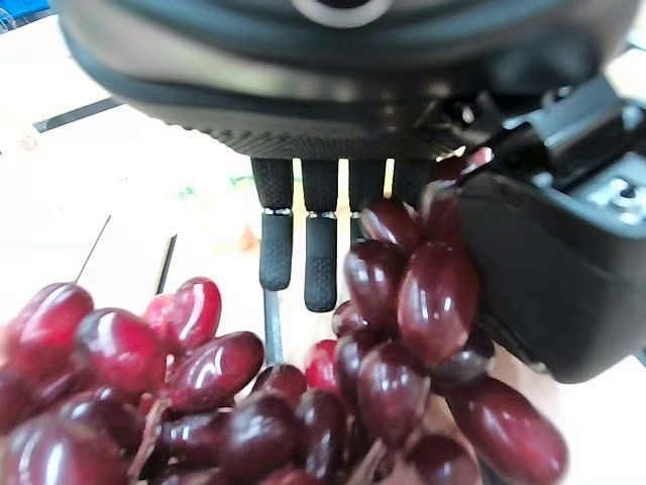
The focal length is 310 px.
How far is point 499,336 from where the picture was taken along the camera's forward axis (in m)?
0.093

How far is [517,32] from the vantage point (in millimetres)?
43

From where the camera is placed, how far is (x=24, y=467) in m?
0.065

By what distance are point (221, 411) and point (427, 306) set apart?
0.215 ft

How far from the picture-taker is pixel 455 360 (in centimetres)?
8.2

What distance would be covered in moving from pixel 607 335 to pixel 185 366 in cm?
11.0

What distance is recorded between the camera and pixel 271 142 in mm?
75

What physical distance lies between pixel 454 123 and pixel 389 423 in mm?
71

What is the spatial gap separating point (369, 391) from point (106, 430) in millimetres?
66

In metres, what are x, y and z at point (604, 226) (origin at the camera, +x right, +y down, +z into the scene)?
(0.052, -0.005, 0.060)

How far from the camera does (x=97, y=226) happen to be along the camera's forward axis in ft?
0.778

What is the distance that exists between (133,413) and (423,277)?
8.6 centimetres

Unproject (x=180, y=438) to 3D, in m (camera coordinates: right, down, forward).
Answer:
(-0.044, 0.050, 0.083)

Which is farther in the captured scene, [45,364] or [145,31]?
[45,364]

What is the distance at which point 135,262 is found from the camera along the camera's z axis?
0.681ft

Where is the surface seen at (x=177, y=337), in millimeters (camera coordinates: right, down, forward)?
(-51, 27, 96)

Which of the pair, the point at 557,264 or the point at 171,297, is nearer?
the point at 557,264

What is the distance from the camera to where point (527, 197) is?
6.9 cm

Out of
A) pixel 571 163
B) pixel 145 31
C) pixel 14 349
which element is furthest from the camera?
pixel 14 349

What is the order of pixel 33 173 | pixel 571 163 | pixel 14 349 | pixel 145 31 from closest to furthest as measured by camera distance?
pixel 145 31 → pixel 571 163 → pixel 14 349 → pixel 33 173

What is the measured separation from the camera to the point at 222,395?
0.294 feet

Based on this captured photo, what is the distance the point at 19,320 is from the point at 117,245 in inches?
5.71
